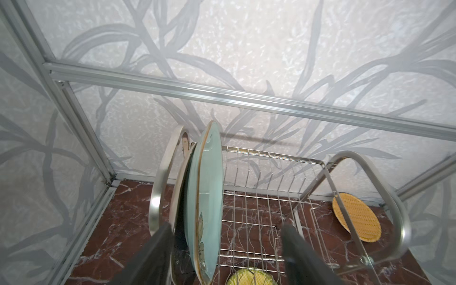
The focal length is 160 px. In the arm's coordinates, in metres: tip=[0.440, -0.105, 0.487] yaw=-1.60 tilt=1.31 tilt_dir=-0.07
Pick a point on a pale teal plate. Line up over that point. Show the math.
Pale teal plate: pixel (197, 236)
Going straight down, the gripper lands: below the picture
Error right in the picture ≈ -0.016 m
Error up in the picture ≈ 0.017 m
Picture right, in the arm's axes = (cos(yaw), sin(yaw)) = (cos(-1.60), sin(-1.60)) = (-0.029, -1.000)
Picture up, in the arm's axes = (-sin(yaw), cos(yaw)) = (1.000, -0.029)
Move = error right × picture right + error up × picture up = -0.016 × (-0.029, -1.000) + 0.017 × (1.000, -0.029) = (0.017, 0.016) m
Target = tip + move = (0.440, -0.105) + (0.017, 0.016) = (0.457, -0.089) m
Length of the move = √(0.017² + 0.016²) = 0.023 m
Already lined up (within 0.02 m)? 0.023 ≥ 0.02, so no
